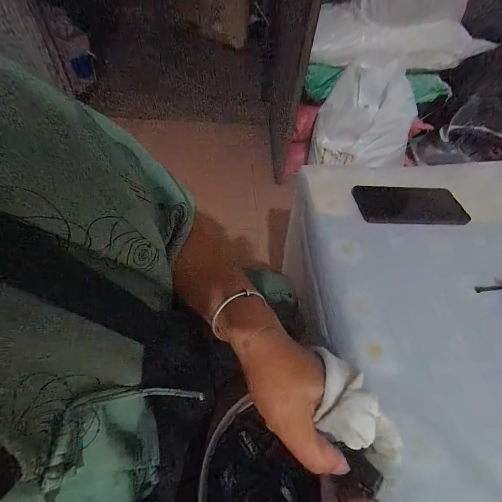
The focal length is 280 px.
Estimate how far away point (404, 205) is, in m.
0.435
